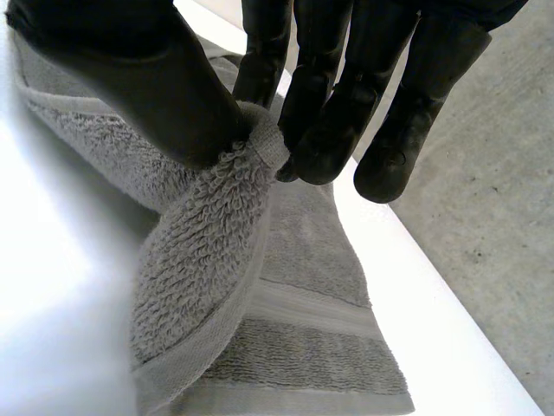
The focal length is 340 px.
From where the picture was taken, point [495, 378] is about 49.0 cm away.
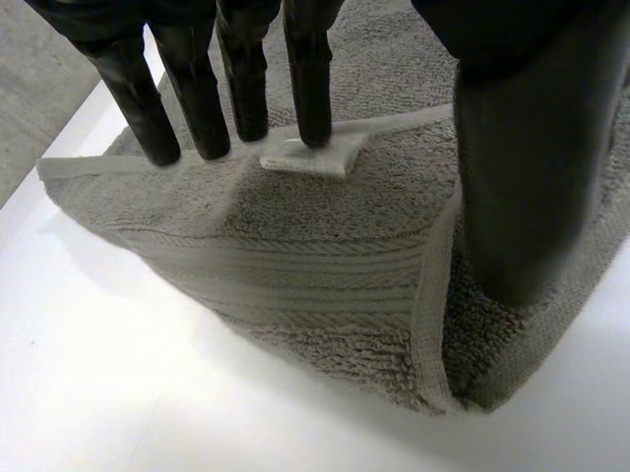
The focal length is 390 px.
From where the picture was taken, point [247, 427] is about 15.6 cm away.
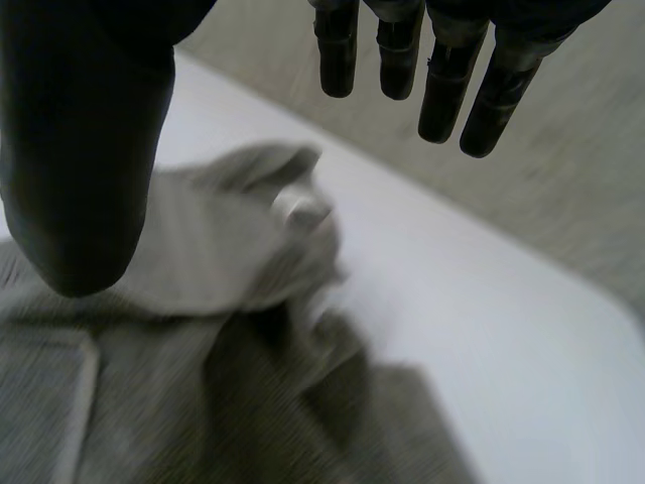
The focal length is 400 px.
From where the picture was taken, point [521, 335] is about 44.0 cm away.
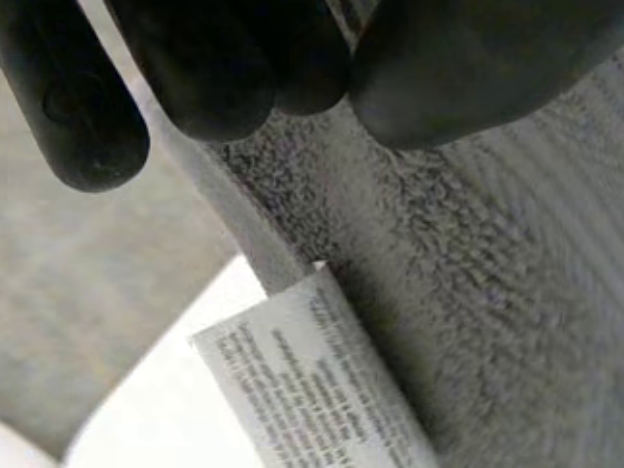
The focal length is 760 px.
From where the picture was taken, point [214, 282] is about 71.6 cm away.
